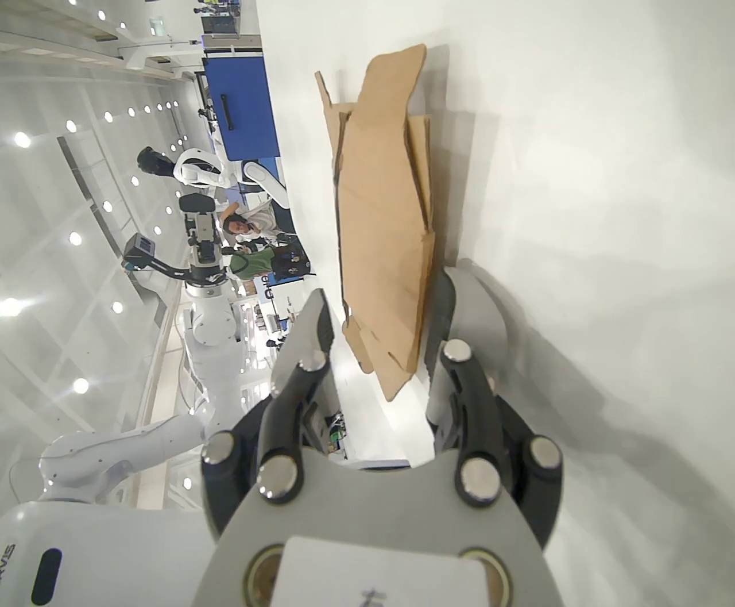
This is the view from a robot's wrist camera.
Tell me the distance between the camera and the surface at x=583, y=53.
6.0cm
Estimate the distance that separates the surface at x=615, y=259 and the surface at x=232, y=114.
147.5cm
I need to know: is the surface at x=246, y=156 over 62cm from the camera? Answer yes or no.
yes
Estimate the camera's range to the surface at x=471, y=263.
11.3cm
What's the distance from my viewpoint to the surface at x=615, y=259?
6.5cm
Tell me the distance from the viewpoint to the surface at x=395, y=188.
11.2cm
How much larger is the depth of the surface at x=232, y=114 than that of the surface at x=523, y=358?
103.7cm
